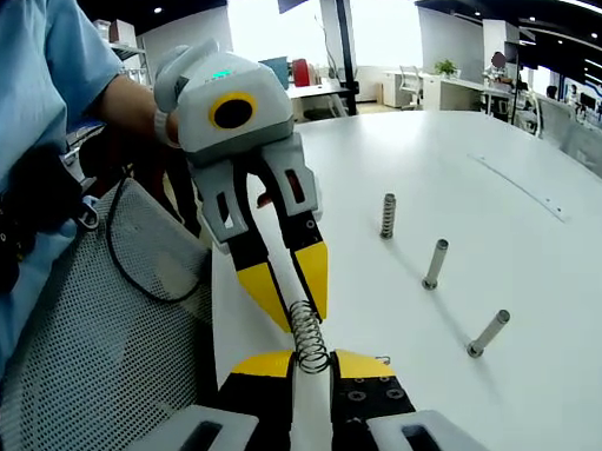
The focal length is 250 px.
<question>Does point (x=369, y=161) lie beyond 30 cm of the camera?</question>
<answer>yep</answer>
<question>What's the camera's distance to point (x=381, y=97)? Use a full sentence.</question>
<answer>From the lens, point (x=381, y=97) is about 413.2 cm away.</answer>
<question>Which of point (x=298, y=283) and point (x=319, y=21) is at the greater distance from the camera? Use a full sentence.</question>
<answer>Seen from the camera, of point (x=298, y=283) and point (x=319, y=21) the further one is point (x=319, y=21).</answer>
